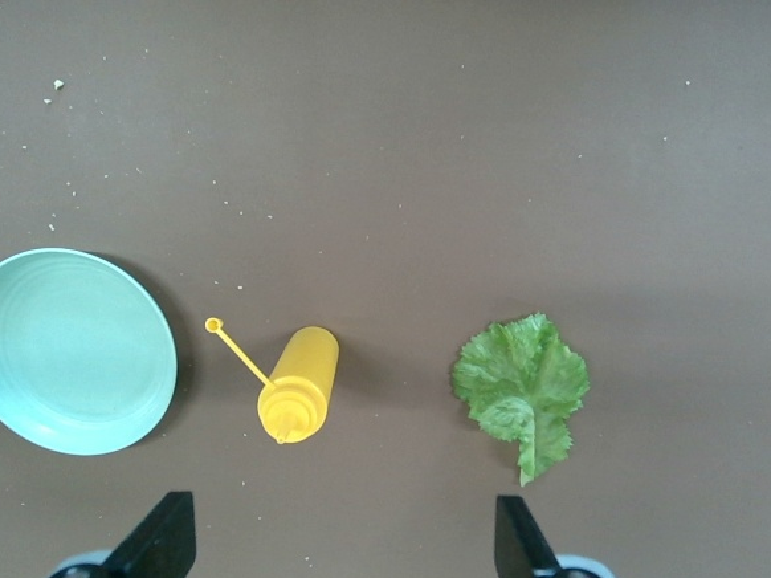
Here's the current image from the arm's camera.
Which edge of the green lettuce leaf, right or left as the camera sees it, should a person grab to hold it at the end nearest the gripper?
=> left
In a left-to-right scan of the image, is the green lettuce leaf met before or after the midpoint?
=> after
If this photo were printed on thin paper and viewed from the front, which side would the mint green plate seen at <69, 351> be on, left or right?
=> left
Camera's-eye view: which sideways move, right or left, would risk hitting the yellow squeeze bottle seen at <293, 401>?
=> left
